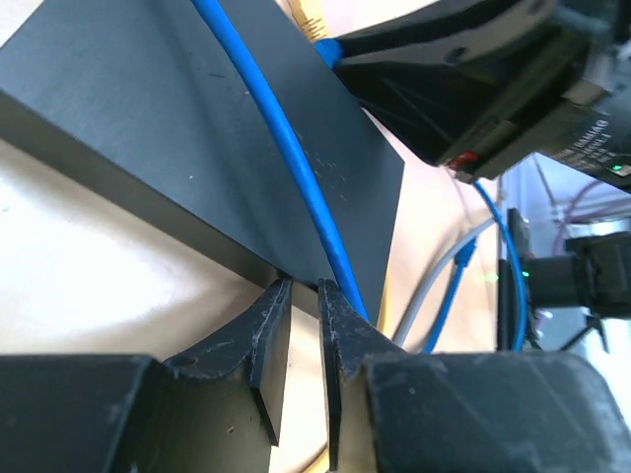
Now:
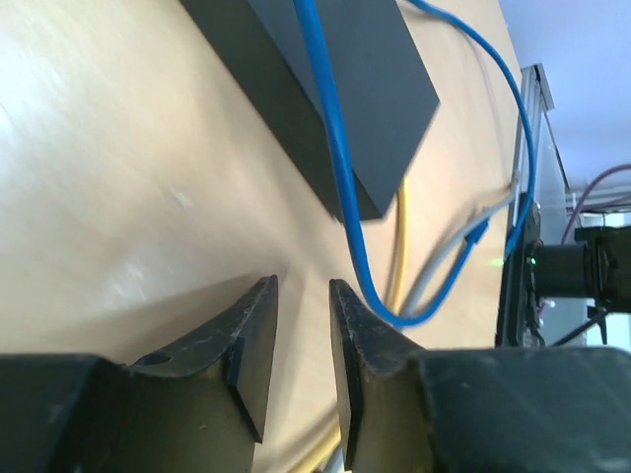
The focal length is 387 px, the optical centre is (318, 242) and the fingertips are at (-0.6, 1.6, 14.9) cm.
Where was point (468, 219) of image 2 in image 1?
[457, 239]
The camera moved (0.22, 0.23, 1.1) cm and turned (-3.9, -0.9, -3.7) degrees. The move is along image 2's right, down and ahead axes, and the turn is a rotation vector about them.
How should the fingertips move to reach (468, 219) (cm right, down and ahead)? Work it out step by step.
Match in image 1: (457, 239)
Lens distortion: small
With the camera's turn undone = (457, 239) rotated by (3.9, 0.9, 3.7) degrees = (465, 222)
Shift in x = 465 - 468 = -3 px, too small to triangulate
Depth by eye ≈ 32.9 cm
Right of the camera ≈ 12.9 cm
Down from the camera ≈ -2.0 cm
From the fingertips = (right, down, depth) - fingertips = (12.9, -2.0, 32.9) - (-0.6, 1.6, 14.9) = (13.5, -3.6, 18.0) cm
Would the fingertips close on that exact spot? no
